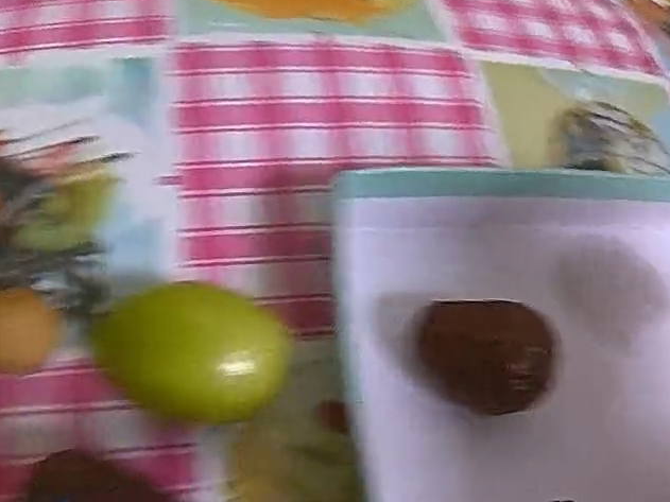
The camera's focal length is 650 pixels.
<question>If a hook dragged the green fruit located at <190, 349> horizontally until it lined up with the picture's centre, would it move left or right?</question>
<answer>right</answer>
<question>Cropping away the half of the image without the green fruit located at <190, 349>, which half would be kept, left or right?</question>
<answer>left</answer>
